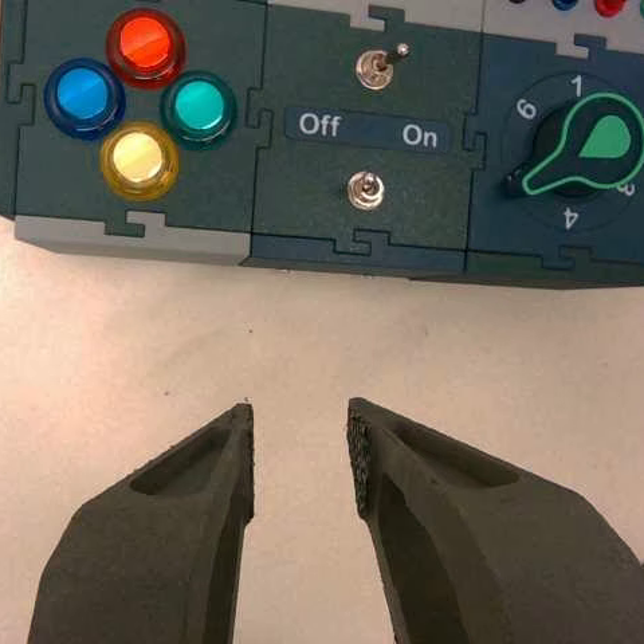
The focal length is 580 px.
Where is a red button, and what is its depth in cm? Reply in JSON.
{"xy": [144, 40], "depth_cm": 23.6}
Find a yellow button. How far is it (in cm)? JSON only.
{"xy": [140, 153], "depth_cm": 23.9}
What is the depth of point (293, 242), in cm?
25.7
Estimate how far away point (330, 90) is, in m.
0.255
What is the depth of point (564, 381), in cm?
37.1
